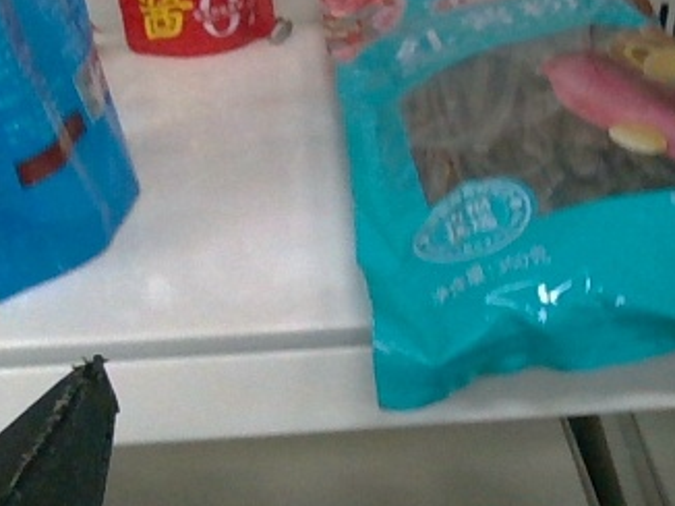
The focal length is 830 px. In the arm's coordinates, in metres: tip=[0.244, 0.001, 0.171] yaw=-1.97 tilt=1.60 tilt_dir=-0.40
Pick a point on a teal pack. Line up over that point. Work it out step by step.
Teal pack: pixel (626, 152)
Going straight down, the gripper lands: below the picture
Offset right in the picture ≈ 0.080 m
Offset up in the picture ≈ 0.187 m
Picture right, in the arm's axes = (cos(yaw), sin(yaw)) = (cos(-1.97), sin(-1.97)) = (-0.389, -0.921)
Picture up, in the arm's axes = (-sin(yaw), cos(yaw)) = (0.921, -0.389)
Move = offset right × picture right + offset up × picture up = 0.080 × (-0.389, -0.921) + 0.187 × (0.921, -0.389) = (0.141, -0.146) m
Target = tip + move = (0.244, 0.001) + (0.141, -0.146) = (0.385, -0.145) m
Distance to move = √(0.141² + (-0.146)²) = 0.203 m
Already lined up (within 0.02 m)? 0.203 ≥ 0.02, so no
